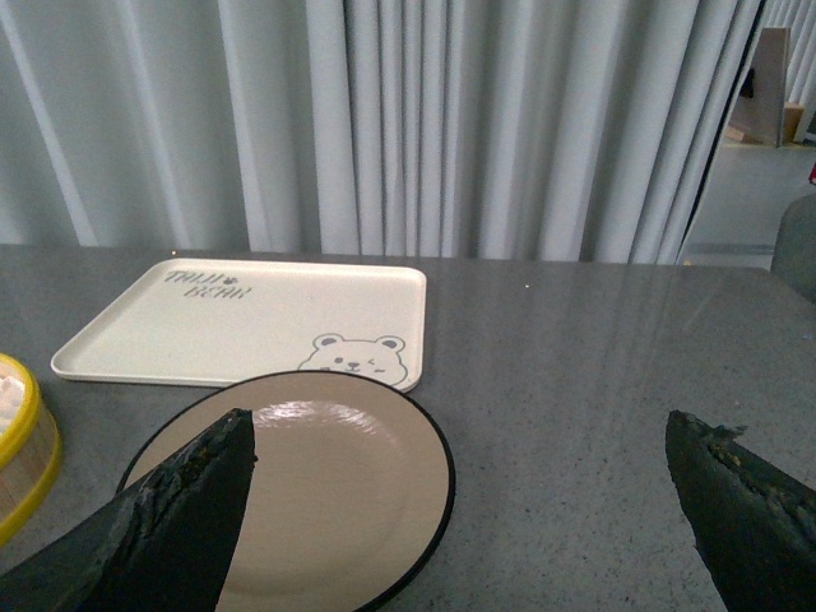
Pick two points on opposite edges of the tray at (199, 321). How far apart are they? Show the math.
Actual size: about 37.0 cm
Edges: (96, 318), (422, 331)
Size in pixels = sqrt((422 - 96)^2 + (331 - 318)^2) = 326 px
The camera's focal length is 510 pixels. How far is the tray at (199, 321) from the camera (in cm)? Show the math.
Distance from the camera = focal length * actual size / size in pixels = 510 * 37.0 / 326 = 57.9 cm
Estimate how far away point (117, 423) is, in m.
0.436
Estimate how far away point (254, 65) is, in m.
0.626
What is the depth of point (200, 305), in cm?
61.7
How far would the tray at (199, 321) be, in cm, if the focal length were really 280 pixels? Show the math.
Distance from the camera = focal length * actual size / size in pixels = 280 * 37.0 / 326 = 31.8 cm
